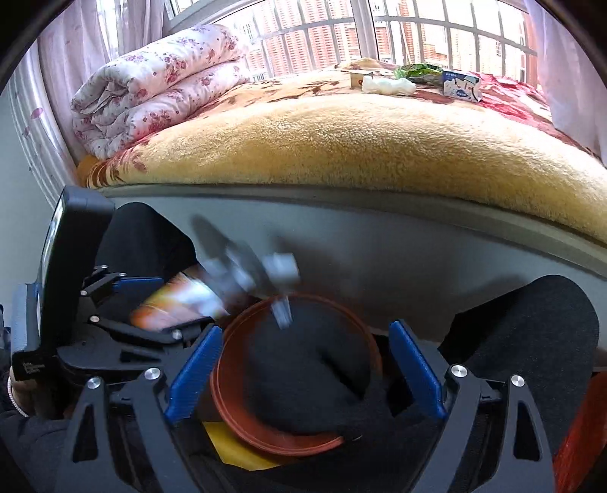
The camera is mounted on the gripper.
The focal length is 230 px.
The Euclidean distance from the white tissue wad located at (x=387, y=85) to the tan fleece blanket located at (x=360, y=152) measures 10.4 inches.
From where the picture was taken, the bin located at (x=235, y=383) is about 12.6 inches away.
The range from the camera to the spot at pixel (x=286, y=113) is 7.6 inches.
The camera depth at the spot at pixel (x=167, y=116) is 17.2 inches.
The distance from the camera to the tan fleece blanket located at (x=360, y=152) is 6.3 inches.
